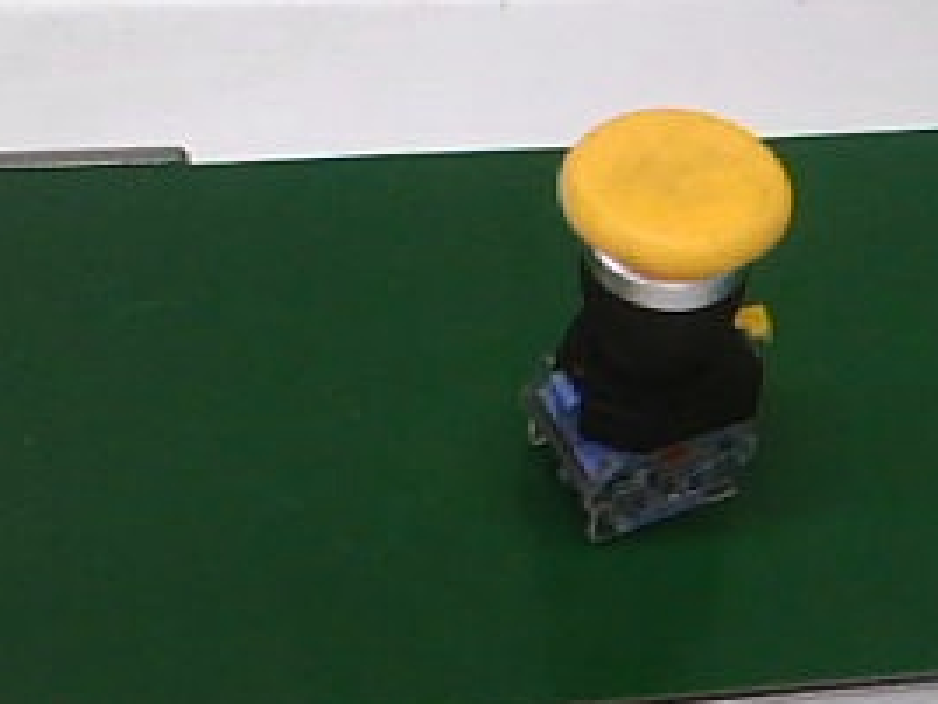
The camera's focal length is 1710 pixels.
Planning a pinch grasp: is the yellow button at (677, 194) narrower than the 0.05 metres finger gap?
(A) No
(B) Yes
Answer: (B) Yes
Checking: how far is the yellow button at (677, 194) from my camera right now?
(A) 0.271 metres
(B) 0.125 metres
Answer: (A) 0.271 metres
